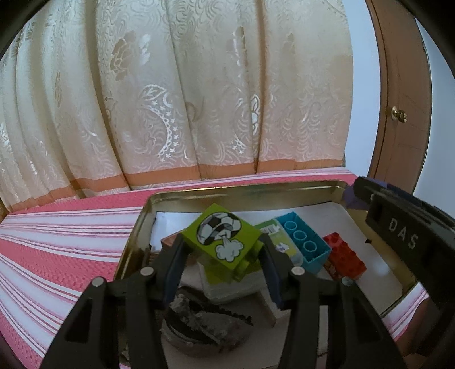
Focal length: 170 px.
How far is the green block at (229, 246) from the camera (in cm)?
10.4
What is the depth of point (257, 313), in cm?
12.0
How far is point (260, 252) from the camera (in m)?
0.102
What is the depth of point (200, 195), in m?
0.230
